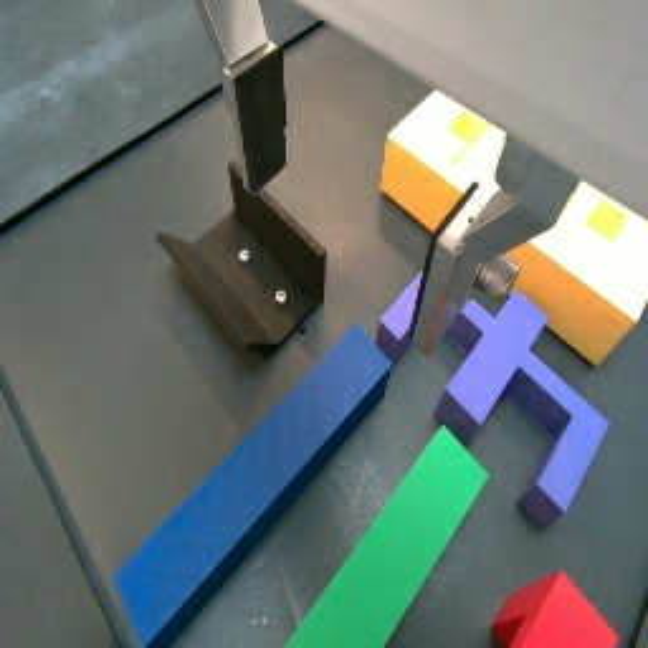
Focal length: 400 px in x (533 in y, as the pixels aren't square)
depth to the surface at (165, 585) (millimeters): 224
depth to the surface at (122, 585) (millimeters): 224
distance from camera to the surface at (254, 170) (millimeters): 149
